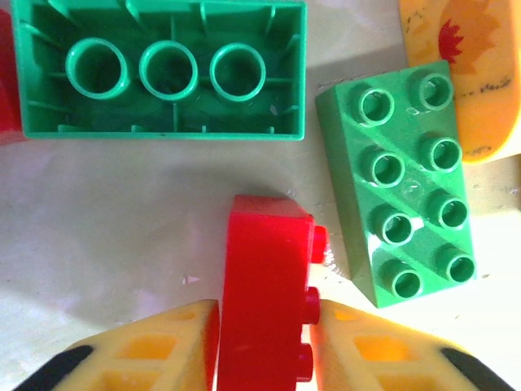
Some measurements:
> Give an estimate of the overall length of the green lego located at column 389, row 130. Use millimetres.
approximately 62 millimetres
